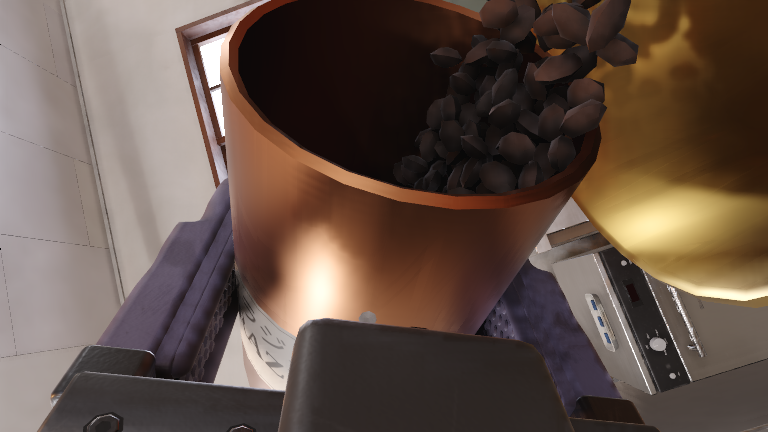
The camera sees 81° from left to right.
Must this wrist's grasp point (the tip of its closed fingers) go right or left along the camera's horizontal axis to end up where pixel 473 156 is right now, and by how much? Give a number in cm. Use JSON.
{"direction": "right", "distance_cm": 2.5}

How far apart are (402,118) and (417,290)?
0.235ft

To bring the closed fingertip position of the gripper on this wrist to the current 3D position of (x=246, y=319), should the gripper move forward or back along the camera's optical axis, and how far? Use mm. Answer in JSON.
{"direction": "back", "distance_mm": 39}

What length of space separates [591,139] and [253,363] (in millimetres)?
108

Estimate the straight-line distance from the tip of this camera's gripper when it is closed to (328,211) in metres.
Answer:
0.089

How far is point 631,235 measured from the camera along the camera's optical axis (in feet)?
0.363

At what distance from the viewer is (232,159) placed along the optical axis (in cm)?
8.3

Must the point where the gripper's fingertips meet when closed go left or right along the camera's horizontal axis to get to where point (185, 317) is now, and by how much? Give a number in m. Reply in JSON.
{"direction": "left", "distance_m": 0.034}

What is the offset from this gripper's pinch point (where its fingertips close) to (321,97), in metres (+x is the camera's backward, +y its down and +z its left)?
(0.032, -0.038, 0.011)

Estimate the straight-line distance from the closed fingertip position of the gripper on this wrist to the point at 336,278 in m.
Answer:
0.078

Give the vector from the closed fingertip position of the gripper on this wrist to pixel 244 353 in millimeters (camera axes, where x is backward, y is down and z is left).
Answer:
(11, 39, 39)

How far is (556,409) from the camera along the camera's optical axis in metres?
0.050

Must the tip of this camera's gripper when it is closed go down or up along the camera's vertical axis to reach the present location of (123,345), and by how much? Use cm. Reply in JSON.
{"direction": "down", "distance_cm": 1.8}

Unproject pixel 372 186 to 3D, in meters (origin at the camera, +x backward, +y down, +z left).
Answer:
(-0.064, -0.004, 0.002)

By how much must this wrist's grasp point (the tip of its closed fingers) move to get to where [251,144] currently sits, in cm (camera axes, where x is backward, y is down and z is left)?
(8.7, -1.7, 1.5)

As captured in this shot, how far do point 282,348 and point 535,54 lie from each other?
0.091m

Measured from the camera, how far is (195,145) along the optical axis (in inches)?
90.79

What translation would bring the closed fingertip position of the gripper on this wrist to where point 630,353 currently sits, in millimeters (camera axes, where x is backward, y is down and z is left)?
(-1275, 429, -785)

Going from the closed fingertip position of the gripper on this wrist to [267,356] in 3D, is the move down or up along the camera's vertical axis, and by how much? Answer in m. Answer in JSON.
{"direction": "down", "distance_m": 0.031}

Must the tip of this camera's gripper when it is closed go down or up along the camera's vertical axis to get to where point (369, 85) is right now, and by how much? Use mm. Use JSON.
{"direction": "up", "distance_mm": 42}
